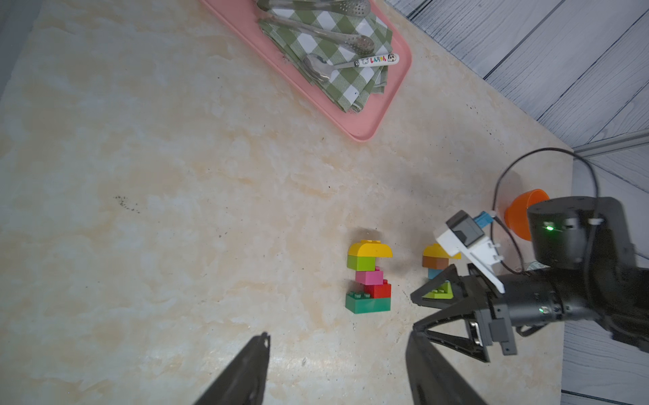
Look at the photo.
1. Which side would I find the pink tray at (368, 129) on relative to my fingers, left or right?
right
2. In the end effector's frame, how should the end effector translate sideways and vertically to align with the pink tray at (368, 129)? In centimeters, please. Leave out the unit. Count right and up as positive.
6.1, 3.5
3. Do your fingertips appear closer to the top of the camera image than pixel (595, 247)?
no
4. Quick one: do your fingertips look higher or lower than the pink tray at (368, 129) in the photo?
lower
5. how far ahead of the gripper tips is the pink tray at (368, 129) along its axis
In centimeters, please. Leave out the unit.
33.4
